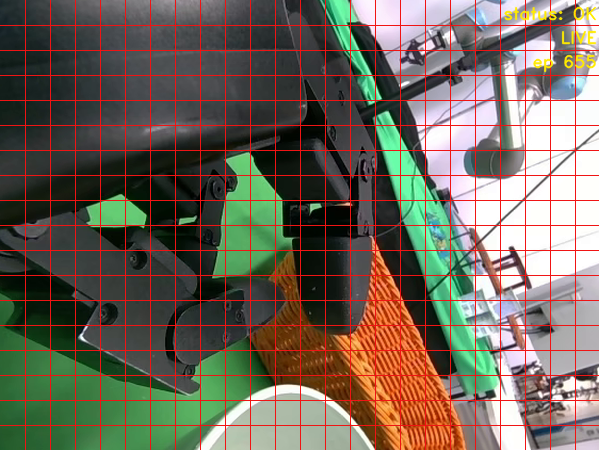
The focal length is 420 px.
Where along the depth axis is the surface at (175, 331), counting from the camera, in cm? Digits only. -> 9.0
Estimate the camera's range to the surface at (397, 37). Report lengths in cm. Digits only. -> 159.5
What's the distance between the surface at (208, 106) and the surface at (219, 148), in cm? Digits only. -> 0.7
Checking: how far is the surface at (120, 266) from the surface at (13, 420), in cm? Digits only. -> 13.8
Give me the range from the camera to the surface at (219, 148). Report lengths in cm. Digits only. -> 7.1
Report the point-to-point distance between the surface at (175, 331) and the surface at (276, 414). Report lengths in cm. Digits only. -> 11.3
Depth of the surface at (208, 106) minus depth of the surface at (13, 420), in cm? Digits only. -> -10.1
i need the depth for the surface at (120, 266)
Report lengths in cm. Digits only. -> 8.1
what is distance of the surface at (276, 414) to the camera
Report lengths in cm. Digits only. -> 18.3
